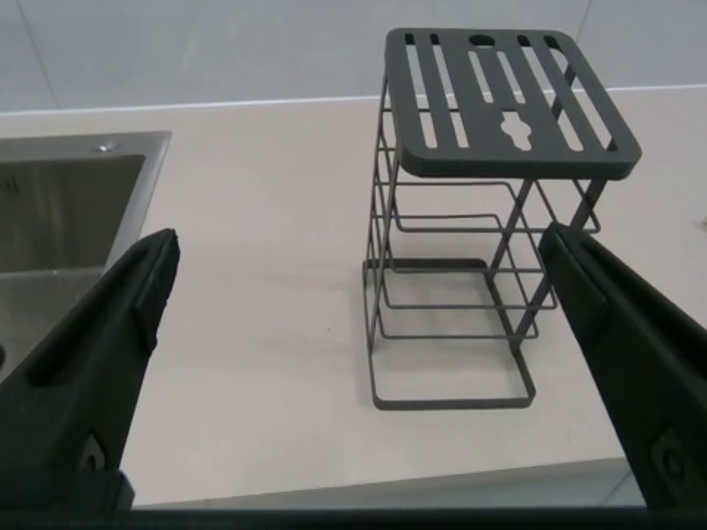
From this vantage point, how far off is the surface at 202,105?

Its depth is about 69.4 centimeters.

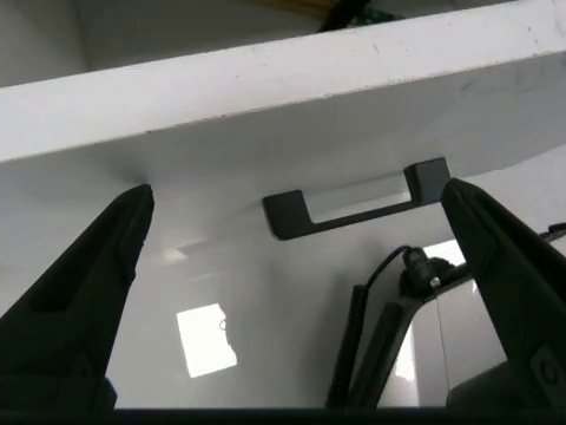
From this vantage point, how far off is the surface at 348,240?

Its depth is about 59.3 centimeters.

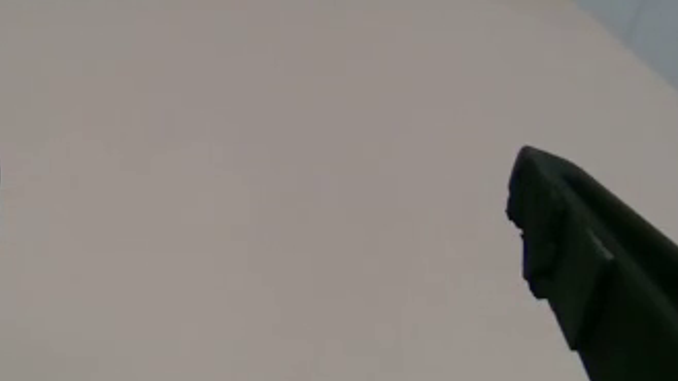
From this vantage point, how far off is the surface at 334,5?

Its depth is about 65.5 centimeters.

